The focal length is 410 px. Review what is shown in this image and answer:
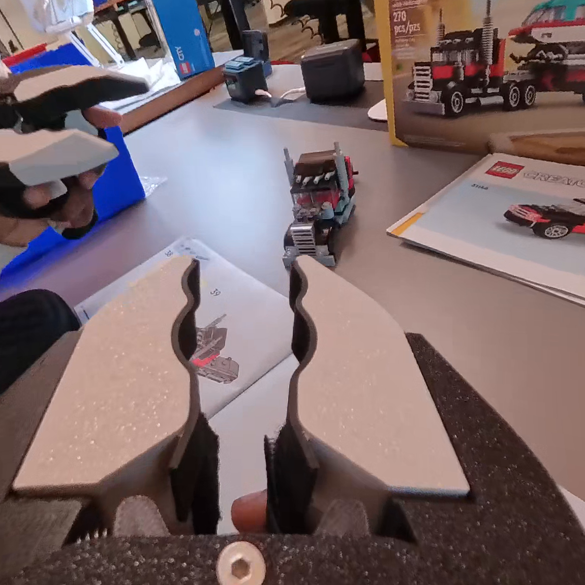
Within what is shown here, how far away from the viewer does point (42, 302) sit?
33.0cm

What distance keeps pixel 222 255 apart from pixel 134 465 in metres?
0.296

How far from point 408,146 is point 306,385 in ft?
1.259

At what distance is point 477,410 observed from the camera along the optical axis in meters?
0.081

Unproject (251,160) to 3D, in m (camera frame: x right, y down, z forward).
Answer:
(-0.052, -0.158, 0.488)

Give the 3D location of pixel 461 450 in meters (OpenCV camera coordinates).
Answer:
(0.028, 0.027, 0.073)

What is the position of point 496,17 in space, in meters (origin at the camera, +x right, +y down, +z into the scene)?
(0.137, -0.188, 0.293)

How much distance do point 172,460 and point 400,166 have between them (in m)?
0.371

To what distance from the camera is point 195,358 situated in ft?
0.871

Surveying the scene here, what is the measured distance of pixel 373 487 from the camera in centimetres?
6.6

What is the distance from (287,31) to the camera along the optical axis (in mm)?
4621

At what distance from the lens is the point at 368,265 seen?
296 millimetres

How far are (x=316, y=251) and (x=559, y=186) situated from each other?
0.174m

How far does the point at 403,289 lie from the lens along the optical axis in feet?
0.892

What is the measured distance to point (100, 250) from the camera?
1.367 ft

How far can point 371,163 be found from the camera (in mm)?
408

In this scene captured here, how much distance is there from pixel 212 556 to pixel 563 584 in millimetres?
45
